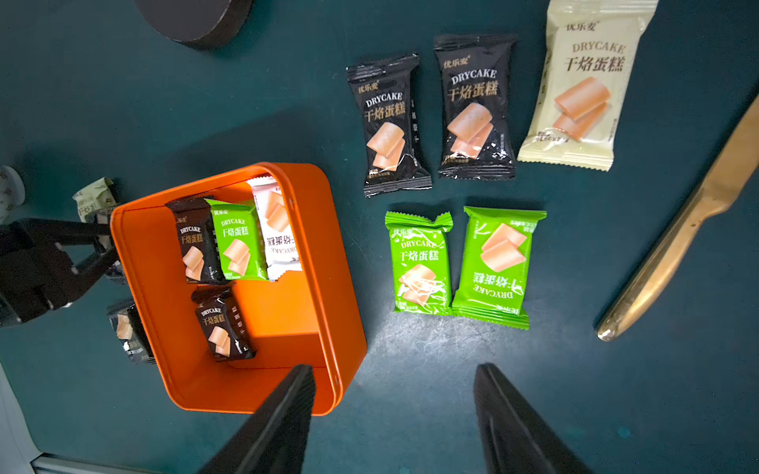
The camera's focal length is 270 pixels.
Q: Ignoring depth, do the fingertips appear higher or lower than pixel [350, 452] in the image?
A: Higher
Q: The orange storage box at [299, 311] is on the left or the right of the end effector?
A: Left
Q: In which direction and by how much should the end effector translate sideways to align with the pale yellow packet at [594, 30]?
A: 11.6 cm to the right
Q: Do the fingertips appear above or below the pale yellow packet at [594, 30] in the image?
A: Below
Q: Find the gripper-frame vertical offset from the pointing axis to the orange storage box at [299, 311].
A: 9.7 cm down
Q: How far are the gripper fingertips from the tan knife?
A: Approx. 19.1 cm
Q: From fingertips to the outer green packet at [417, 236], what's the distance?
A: Approx. 12.2 cm
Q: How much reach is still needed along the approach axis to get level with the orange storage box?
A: Approx. 14.4 cm
